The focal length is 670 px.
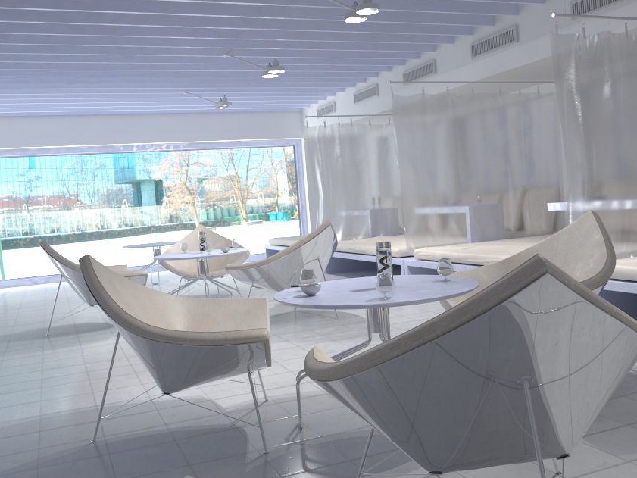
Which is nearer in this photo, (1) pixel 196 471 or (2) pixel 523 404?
(2) pixel 523 404

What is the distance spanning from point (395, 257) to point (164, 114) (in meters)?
5.40

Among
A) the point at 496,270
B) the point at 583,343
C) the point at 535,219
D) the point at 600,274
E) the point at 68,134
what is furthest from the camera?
the point at 68,134

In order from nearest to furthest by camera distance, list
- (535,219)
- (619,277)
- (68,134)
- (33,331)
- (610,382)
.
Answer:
(610,382), (619,277), (33,331), (535,219), (68,134)

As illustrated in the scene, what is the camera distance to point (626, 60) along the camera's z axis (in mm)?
4448

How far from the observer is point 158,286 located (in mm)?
8389

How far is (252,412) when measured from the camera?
297 centimetres

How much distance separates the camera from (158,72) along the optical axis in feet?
24.9

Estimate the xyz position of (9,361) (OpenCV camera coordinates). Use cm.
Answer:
(-204, 81, 448)

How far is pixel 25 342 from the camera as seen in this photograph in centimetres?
518

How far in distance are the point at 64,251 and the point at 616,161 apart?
9.60m

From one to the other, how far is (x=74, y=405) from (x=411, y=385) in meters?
2.32

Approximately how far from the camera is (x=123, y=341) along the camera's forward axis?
490cm

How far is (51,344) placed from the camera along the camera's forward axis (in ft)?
16.4

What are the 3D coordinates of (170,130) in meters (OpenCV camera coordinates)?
(-2.30, -1.69, 10.45)

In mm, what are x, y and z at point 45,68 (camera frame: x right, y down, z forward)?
(-2777, -1737, 6824)

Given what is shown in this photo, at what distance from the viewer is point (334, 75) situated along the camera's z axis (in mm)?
8390

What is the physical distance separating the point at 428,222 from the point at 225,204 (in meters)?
6.81

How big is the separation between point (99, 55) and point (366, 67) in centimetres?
317

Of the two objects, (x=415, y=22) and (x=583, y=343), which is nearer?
(x=583, y=343)

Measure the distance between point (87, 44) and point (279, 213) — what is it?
725 centimetres

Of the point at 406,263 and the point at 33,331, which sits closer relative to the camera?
the point at 33,331

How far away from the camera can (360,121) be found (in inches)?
375
